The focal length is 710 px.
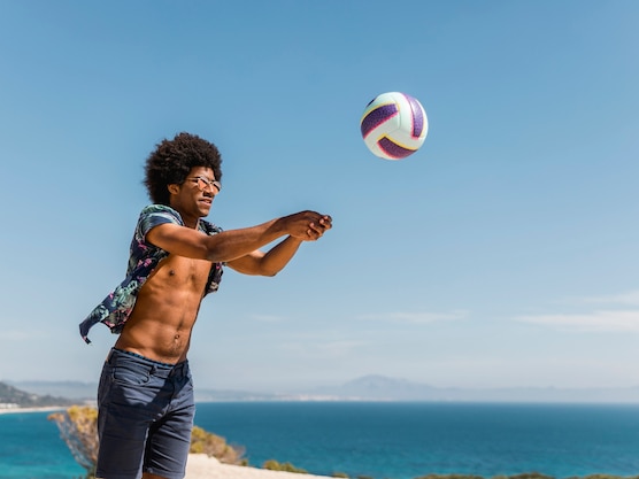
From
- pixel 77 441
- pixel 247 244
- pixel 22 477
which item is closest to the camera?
pixel 247 244

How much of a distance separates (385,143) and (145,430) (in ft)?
7.16

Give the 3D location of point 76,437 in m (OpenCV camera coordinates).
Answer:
(-6.78, 5.52, 19.80)

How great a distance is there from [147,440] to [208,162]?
1585 millimetres

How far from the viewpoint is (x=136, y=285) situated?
3608 millimetres

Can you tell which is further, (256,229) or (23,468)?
(23,468)

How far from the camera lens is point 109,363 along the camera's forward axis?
3658 mm

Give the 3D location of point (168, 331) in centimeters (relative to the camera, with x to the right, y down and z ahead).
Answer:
(-79, 48, 369)

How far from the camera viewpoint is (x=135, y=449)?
3.57m

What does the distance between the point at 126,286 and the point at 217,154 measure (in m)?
1.06

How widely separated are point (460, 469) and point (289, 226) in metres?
61.1

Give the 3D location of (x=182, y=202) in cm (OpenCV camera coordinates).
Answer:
(-78, -21, 403)

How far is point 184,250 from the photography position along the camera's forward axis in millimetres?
3358

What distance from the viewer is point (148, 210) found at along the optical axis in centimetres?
368

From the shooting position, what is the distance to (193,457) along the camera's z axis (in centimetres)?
1929

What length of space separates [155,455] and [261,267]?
116cm

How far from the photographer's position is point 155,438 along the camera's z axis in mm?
3772

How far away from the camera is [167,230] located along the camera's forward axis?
11.4 ft

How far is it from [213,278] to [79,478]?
17085mm

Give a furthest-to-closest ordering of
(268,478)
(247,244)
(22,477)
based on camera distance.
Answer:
(22,477)
(268,478)
(247,244)

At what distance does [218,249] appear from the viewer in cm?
326

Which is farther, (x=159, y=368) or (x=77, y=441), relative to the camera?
(x=77, y=441)
